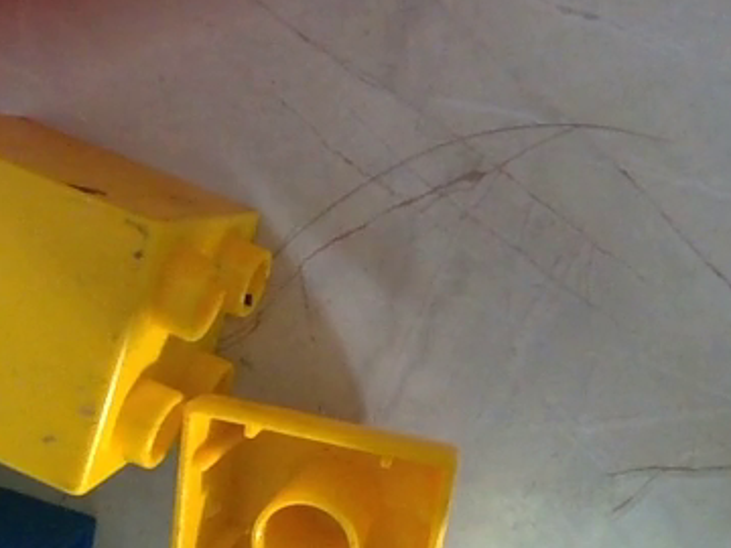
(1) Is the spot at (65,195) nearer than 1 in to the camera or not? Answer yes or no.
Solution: no
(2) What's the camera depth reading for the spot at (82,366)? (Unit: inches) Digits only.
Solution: 3.3
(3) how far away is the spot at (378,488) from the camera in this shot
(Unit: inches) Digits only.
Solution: 4.0
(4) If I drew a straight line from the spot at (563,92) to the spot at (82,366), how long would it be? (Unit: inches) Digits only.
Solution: 2.6
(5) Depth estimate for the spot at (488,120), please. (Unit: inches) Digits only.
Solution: 4.1
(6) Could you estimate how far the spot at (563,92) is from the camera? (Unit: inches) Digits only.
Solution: 4.0
